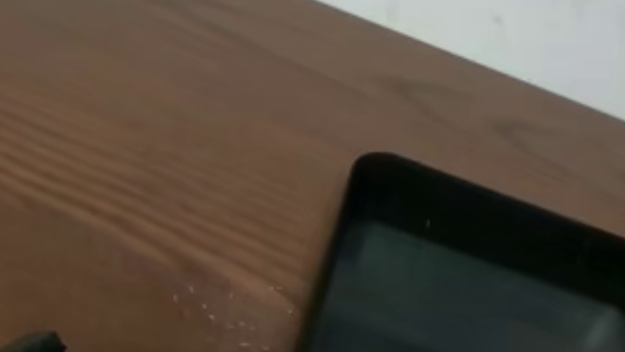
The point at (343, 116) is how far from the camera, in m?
0.471 m
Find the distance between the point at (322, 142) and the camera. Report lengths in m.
0.441 m
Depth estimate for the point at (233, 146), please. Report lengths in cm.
41.3 cm
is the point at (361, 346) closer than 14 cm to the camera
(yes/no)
No
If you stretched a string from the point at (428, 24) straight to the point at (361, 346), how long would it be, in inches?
12.7 in
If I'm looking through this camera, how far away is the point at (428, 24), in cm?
56.5 cm
